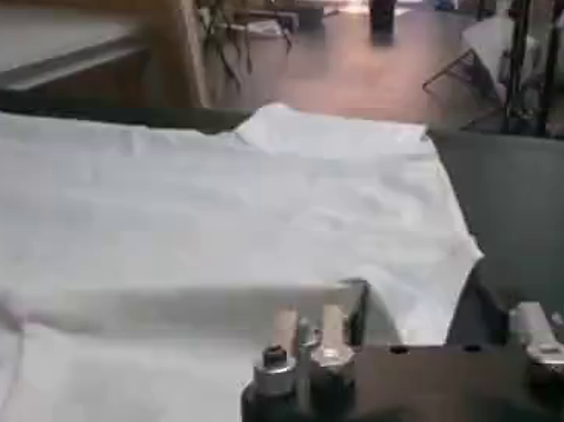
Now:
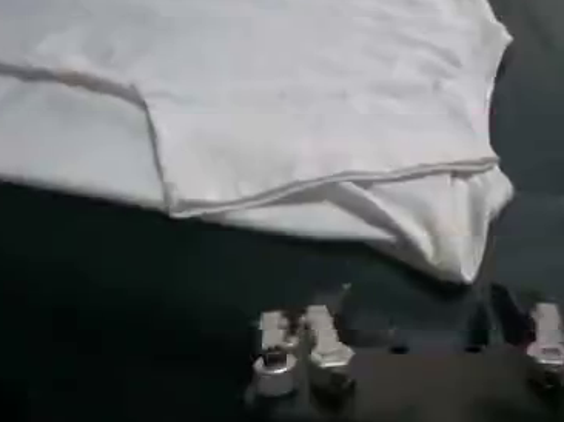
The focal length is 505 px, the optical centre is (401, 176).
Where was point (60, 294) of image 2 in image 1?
out of view
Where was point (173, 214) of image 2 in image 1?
out of view
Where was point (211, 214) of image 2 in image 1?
out of view
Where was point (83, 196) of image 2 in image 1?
out of view
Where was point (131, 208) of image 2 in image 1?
out of view
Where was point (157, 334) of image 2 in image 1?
out of view
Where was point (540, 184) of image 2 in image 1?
out of view
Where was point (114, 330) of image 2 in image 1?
out of view
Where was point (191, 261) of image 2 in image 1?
out of view
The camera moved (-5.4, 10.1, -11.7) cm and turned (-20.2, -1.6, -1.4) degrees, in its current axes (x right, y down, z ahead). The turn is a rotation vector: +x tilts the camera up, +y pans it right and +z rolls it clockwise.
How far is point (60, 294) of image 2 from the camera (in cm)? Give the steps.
In image 1: out of view, so can't triangulate
Depth ~ 24.2 cm
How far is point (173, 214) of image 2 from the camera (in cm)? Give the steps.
In image 1: out of view, so can't triangulate
Depth ~ 27.0 cm
